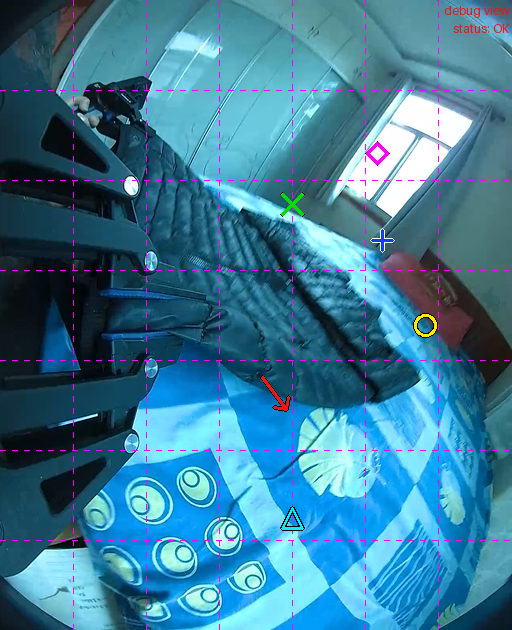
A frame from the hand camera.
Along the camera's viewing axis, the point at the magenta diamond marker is 6.7 feet out.
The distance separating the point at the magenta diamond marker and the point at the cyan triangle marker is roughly 10.1 feet.
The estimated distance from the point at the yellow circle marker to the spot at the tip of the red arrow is 4.1 feet.
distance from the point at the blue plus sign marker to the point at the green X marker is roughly 4.6 feet
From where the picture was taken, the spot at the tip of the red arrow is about 0.8 feet away.
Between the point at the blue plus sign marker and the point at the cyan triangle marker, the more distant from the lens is the point at the blue plus sign marker.
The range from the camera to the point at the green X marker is 9.4 feet.
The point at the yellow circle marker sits 3.7 feet from the camera.
